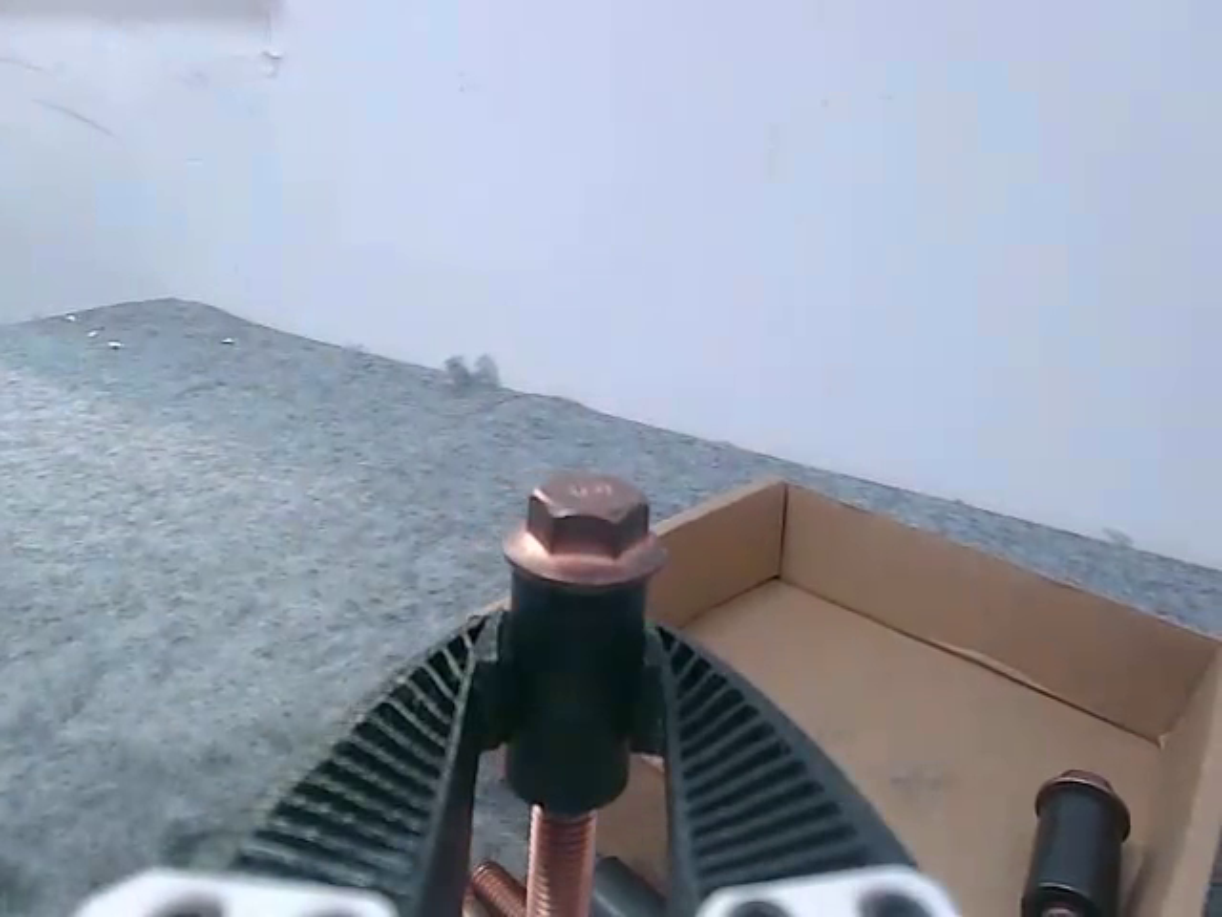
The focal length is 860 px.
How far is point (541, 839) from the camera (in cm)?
12.8
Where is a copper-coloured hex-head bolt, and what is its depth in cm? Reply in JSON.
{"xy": [583, 528], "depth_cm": 10.7}
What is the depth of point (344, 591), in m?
0.30
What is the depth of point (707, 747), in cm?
9.7
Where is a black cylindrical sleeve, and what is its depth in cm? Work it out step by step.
Position in the image: (569, 698)
Edge pixels: (517, 692), (635, 701)
Size in the image = √((635 - 517)² + (701 - 692)²) = 118 px
Actual size ≈ 1.6 cm
Depth = focal length × actual size / size in the image = 860 × 1.6 / 118 = 11.7 cm
